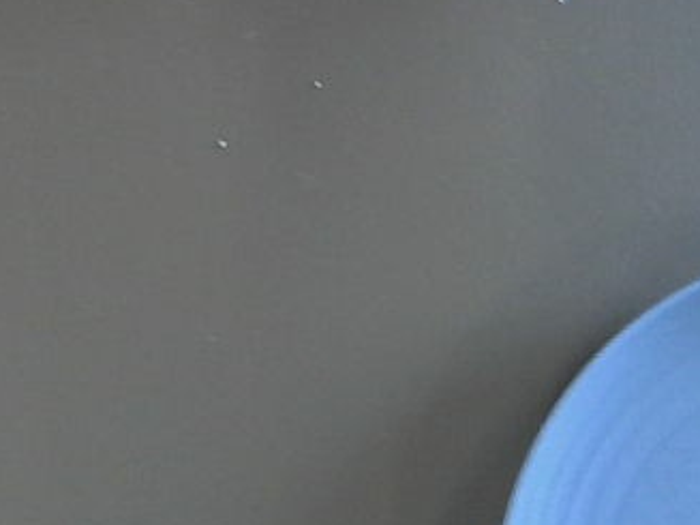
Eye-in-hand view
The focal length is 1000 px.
(1) How much distance lies between the point at (x=61, y=466) and the point at (x=382, y=483), point to point in cm? Leave out the unit.
Solution: 10.4
(2) Give me the depth of the point at (x=399, y=140). I need it in cm. Leave out the unit.
Solution: 33.3
(3) please estimate depth for the point at (x=61, y=466)
I need it in cm. Leave out the unit.
Solution: 31.8
(4) I want to know how far the point at (x=382, y=483) is from the camera. I need it in cm. Leave out the unit.
Solution: 33.2
(5) I'd like the distance from the camera to the point at (x=598, y=348). I need it in cm. Leave out the unit.
Solution: 34.4
(6) Estimate the camera's range to the point at (x=335, y=243). I need it in cm. Leave out the unit.
Solution: 33.0
(7) Please compute the straight-line distance between the point at (x=478, y=322) and the point at (x=165, y=5). I need it in cm. Leave out the unit.
Solution: 14.8
(8) how far away is the point at (x=165, y=5) from the camera in this shot
I need it in cm. Leave out the unit.
Solution: 32.2
